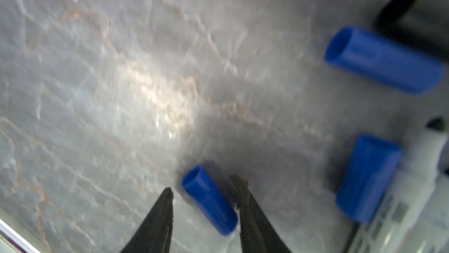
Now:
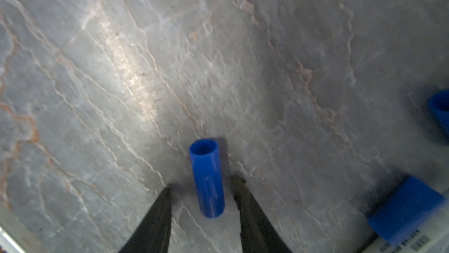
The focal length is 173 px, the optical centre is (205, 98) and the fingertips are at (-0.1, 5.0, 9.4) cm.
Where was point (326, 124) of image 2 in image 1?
[233, 116]
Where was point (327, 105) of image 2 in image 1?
[223, 99]
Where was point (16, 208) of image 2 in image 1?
[55, 250]
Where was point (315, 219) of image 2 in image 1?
[278, 210]
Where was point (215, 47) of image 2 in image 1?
[114, 94]
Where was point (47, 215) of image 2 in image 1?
[74, 252]
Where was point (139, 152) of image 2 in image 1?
[105, 189]
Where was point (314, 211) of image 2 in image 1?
[272, 202]
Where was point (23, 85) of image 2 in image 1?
[26, 166]
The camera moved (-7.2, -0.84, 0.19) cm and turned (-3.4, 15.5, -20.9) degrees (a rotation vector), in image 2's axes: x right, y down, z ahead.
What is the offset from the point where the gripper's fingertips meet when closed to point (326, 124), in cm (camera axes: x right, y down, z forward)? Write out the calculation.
In image 1: (233, 116)
Lens distortion: small
Without the rotation = (233, 116) rotated by (3.4, -15.5, 20.9) degrees = (181, 106)
Disparity in x = 181 − 326 = -145 px
Pixels from centre = 181 − 205 = -24 px
Depth = (focal length × move right − pixels from centre × move ahead) / disparity = (173 × (-7.2) − (-24) × 0.19) / (-145) = (-1245.6 − (-4.56)) / (-145) = -1241.04 / (-145) = 8.6 cm
Right of the camera = (x − centre x) × depth / focal length = (326 − 205) × 8.6 / 173 = 6.0 cm
Down from the camera = (y − centre y) × depth / focal length = (124 − 98) × 8.6 / 173 = 1.3 cm
From the fingertips = (right, down, depth) − fingertips = (6.0, 1.3, 8.6) − (-0.1, 5.0, 9.4) = (6.1, -3.7, -0.8) cm
Is that point where the fingertips would close? no
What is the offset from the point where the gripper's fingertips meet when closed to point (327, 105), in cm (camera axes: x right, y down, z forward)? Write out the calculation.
In image 1: (223, 99)
Lens distortion: small
Without the rotation = (223, 99) rotated by (3.4, -15.5, 20.9) degrees = (177, 87)
Disparity in x = 177 − 327 = -150 px
Pixels from centre = 177 − 205 = -28 px
Depth = (focal length × move right − pixels from centre × move ahead) / disparity = (173 × (-7.2) − (-28) × 0.19) / (-150) = (-1245.6 − (-5.32)) / (-150) = -1240.28 / (-150) = 8.3 cm
Right of the camera = (x − centre x) × depth / focal length = (327 − 205) × 8.3 / 173 = 5.9 cm
Down from the camera = (y − centre y) × depth / focal length = (105 − 98) × 8.3 / 173 = 0.3 cm
From the fingertips = (right, down, depth) − fingertips = (5.9, 0.3, 8.3) − (-0.1, 5.0, 9.4) = (6.0, -4.7, -1.1) cm
Is that point where the fingertips would close? no
